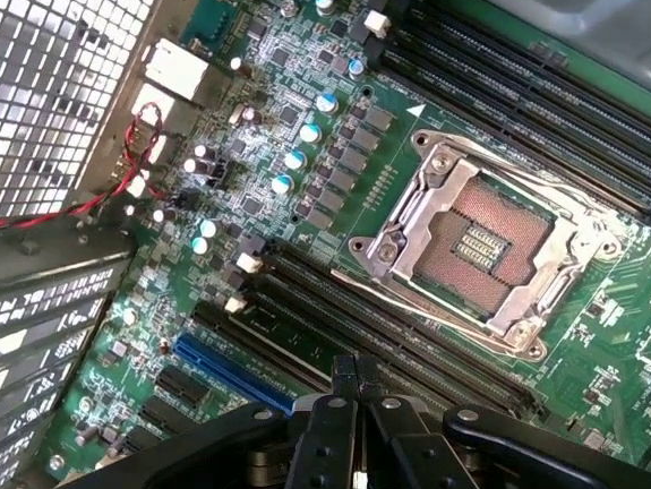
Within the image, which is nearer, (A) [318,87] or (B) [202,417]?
(A) [318,87]

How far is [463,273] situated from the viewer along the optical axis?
7.94 inches

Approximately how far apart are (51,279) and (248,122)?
10.7 centimetres

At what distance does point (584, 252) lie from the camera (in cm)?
19.1

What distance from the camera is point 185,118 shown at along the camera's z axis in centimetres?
20.1

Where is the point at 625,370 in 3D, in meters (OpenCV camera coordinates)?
(0.134, 0.056, 0.198)

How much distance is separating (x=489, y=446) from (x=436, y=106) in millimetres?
146

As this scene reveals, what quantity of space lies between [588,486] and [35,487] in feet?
0.930

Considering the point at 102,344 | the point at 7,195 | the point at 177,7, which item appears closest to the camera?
the point at 7,195

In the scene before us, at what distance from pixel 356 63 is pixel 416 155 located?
48mm

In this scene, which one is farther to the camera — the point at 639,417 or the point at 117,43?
the point at 639,417

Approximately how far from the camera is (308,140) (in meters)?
0.199

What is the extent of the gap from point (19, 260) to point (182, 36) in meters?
0.115

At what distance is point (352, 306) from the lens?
0.696ft

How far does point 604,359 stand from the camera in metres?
0.199

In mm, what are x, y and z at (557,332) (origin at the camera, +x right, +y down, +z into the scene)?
(105, 40, 201)

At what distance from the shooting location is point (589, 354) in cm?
20.0

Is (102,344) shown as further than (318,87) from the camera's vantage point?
Yes

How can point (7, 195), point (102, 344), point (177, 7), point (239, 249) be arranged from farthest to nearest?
point (102, 344)
point (239, 249)
point (177, 7)
point (7, 195)

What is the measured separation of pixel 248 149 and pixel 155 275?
0.264ft

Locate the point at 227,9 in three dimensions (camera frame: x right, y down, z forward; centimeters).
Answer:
(-4.5, -10.8, 20.3)

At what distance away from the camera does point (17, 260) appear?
16.2cm

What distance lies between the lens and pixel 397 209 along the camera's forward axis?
199 mm
